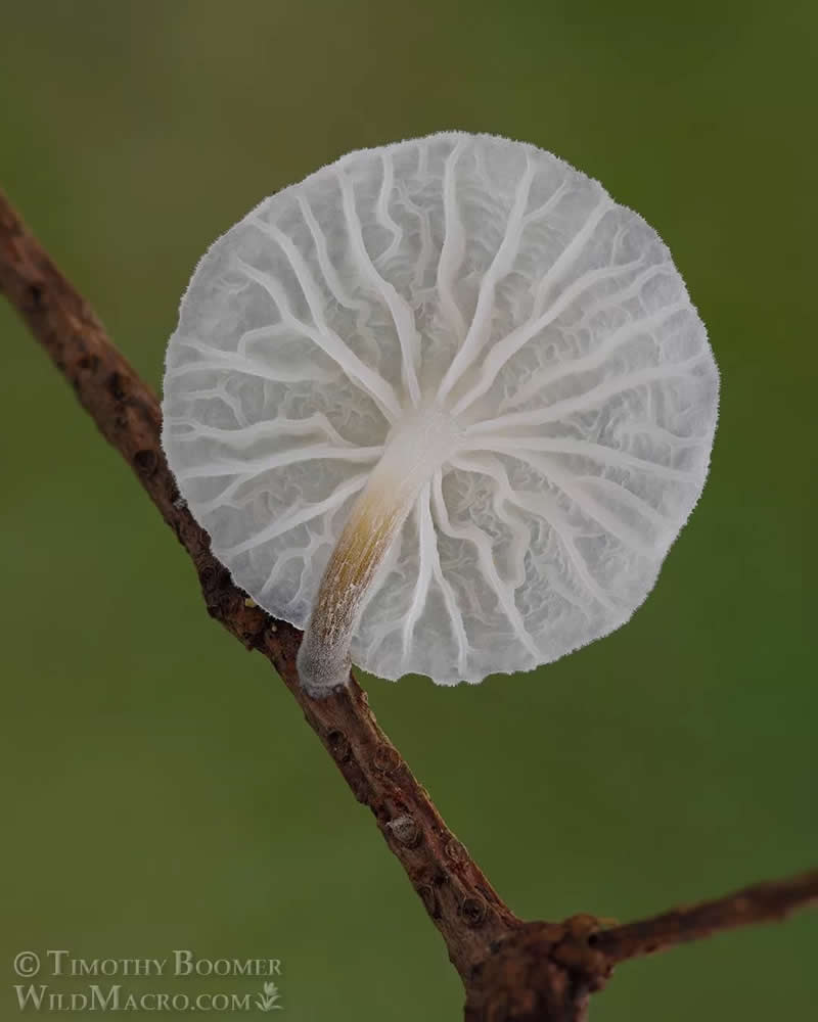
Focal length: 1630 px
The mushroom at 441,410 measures 1.2 centimetres across.
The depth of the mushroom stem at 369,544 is 3.4 centimetres.
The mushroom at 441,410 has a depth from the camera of 3.5 centimetres.
